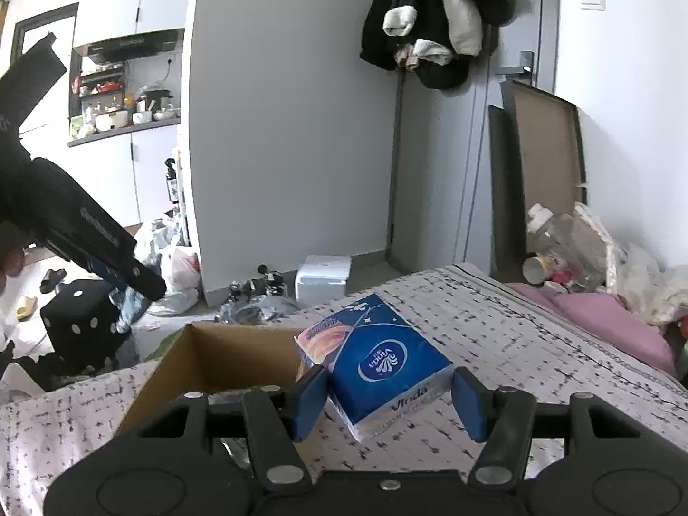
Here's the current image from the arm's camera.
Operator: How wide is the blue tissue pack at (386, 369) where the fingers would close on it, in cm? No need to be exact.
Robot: 4
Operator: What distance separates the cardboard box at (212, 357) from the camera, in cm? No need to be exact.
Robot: 37
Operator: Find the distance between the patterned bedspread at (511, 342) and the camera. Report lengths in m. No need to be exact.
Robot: 0.50
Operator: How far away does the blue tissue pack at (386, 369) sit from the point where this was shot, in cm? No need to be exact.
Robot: 14
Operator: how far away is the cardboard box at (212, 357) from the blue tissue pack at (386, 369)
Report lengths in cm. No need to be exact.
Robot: 32
